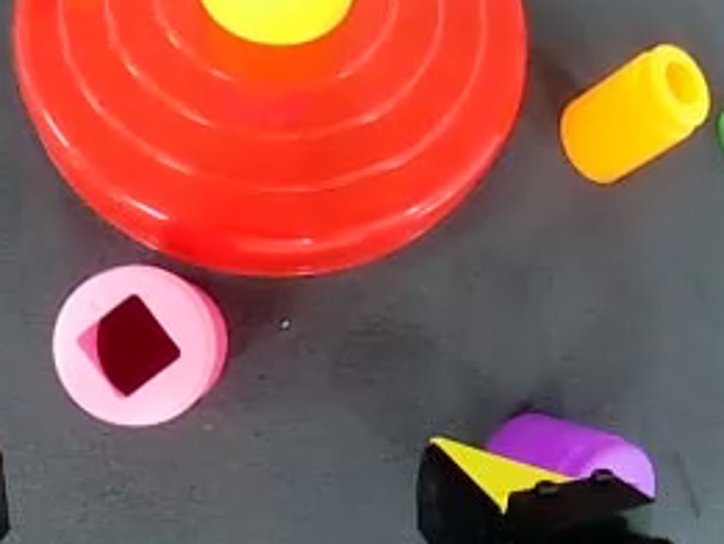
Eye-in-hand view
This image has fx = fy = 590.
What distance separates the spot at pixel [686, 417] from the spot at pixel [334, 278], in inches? ~5.9 in
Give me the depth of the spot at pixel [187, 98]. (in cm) ~15.1 cm
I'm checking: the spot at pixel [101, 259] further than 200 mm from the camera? nope
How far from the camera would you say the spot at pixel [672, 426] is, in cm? ~19.7 cm
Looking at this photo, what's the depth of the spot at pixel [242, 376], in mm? ~169 mm
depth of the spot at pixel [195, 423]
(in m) ~0.165 m
